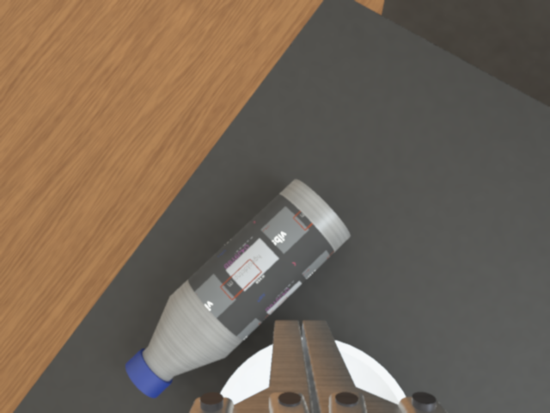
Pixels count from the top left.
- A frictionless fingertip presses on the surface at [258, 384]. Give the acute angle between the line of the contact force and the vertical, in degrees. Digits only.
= 52
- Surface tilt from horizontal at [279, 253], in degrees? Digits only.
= 14
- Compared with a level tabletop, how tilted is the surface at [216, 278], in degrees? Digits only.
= 22
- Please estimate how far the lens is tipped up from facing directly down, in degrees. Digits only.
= 14
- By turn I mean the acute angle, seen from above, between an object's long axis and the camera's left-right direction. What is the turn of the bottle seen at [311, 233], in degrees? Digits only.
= 43
